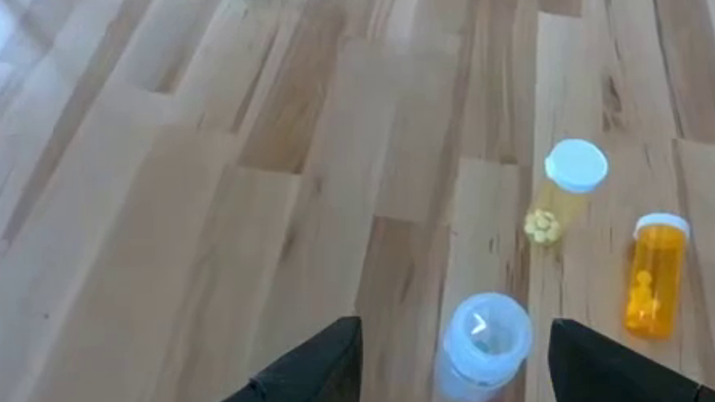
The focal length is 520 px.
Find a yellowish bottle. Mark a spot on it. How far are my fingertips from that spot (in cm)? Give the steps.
Where the fingertips would meet: at (466, 344), depth: about 11.0 cm
Yellowish bottle: at (664, 231), depth: about 27.2 cm
Forward = object depth - fingertip depth = 27.2 - 11.0 = 16.2 cm
Right of the fingertips: about 11.9 cm
Down from the fingertips: about -3.0 cm
Distance = sqrt(forward^2 + right^2 + down^2) = sqrt(16.2^2 + 11.9^2 + (-3.0)^2) = 20.3 cm
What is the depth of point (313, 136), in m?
0.31
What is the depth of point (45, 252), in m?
0.27
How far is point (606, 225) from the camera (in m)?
0.30
